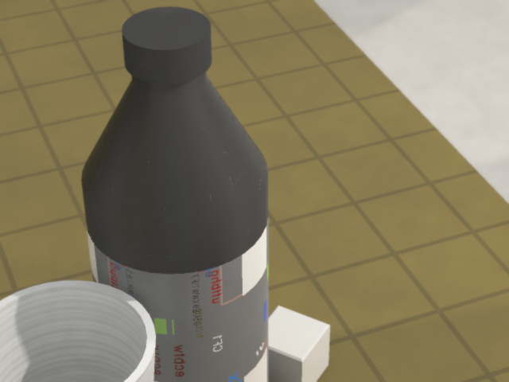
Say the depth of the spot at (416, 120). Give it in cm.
about 70.7 centimetres
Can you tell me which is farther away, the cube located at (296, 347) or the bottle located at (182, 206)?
the cube
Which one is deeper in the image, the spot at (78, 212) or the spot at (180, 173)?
the spot at (78, 212)
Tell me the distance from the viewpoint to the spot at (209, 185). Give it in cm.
about 40.4 centimetres
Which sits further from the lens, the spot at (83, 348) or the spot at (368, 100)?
the spot at (368, 100)
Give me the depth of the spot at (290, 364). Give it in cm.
about 51.4 centimetres
